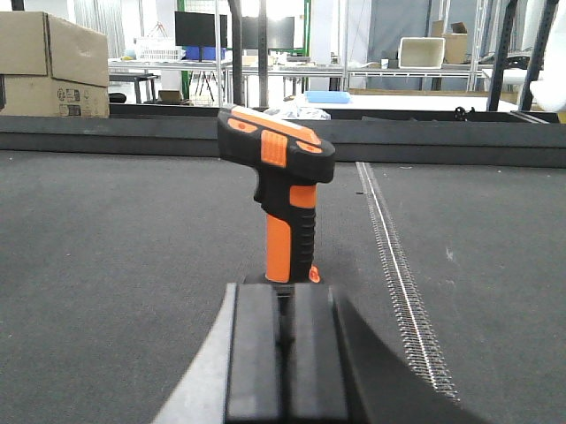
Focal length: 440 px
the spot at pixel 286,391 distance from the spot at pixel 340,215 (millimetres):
560
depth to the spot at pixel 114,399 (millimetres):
307
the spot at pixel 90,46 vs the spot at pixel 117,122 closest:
spot at pixel 117,122
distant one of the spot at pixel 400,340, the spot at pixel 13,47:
spot at pixel 13,47
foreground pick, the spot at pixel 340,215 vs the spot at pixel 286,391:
spot at pixel 286,391
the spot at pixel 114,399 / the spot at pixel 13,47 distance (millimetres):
895
